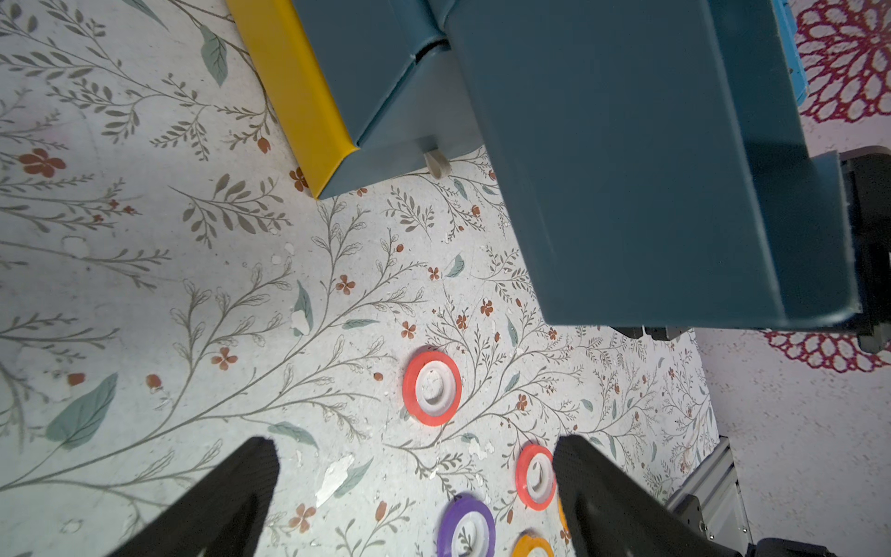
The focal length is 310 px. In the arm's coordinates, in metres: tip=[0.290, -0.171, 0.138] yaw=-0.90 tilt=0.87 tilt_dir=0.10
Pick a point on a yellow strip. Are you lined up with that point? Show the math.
Yellow strip: at (267, 22)
Spot straight below the gripper: (312, 399)
Gap right in the picture ~ -0.054 m
Gap up in the picture ~ 0.202 m
Picture right, in the arm's axes = (cos(yaw), sin(yaw)) = (cos(-0.90), sin(-0.90)) = (0.622, -0.783)
Picture up, in the arm's axes = (-sin(yaw), cos(yaw)) = (0.783, 0.622)
Move = gap right * picture right + gap up * picture up = -0.054 * (0.622, -0.783) + 0.202 * (0.783, 0.622) = (0.125, 0.168) m
Target = tip + move = (0.290, -0.171) + (0.125, 0.168) = (0.415, -0.003) m
Length of the move = sqrt(0.125**2 + 0.168**2) = 0.209 m
Lined up (within 0.02 m)? 0.209 >= 0.02, so no
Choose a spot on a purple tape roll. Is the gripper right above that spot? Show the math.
Purple tape roll: at (465, 505)
Spot straight below the gripper: (312, 399)
Gap right in the picture ~ 0.127 m
Gap up in the picture ~ -0.084 m
Picture right, in the arm's axes = (cos(yaw), sin(yaw)) = (cos(-0.90), sin(-0.90)) = (0.622, -0.783)
Picture up, in the arm's axes = (-sin(yaw), cos(yaw)) = (0.783, 0.622)
Move = gap right * picture right + gap up * picture up = 0.127 * (0.622, -0.783) + (-0.084) * (0.783, 0.622) = (0.013, -0.152) m
Target = tip + move = (0.290, -0.171) + (0.013, -0.152) = (0.303, -0.323) m
Length of the move = sqrt(0.013**2 + (-0.152)**2) = 0.153 m
Lined up (within 0.02 m)? 0.153 >= 0.02, so no
